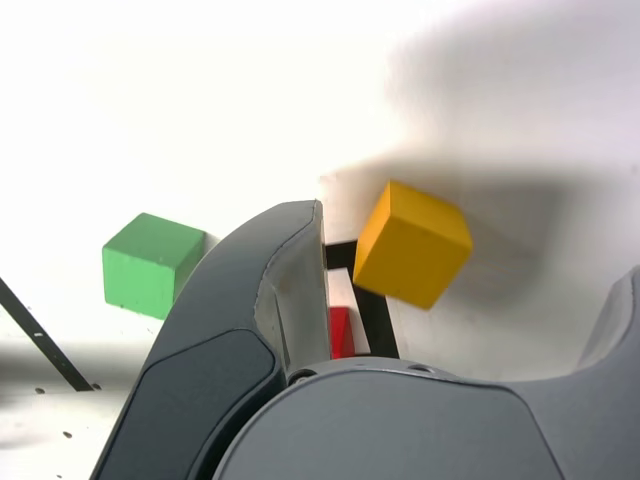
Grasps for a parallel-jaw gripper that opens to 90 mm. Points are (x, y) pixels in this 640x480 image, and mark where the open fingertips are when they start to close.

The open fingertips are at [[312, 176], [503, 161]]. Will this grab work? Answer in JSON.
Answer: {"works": false, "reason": "slips"}

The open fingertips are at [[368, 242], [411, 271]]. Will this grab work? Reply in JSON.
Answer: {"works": false, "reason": "too_narrow"}

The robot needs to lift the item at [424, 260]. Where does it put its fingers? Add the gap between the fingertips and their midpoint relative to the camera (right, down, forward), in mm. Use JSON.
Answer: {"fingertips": [[322, 246], [494, 241]], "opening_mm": 88, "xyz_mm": [46, 2, 204]}

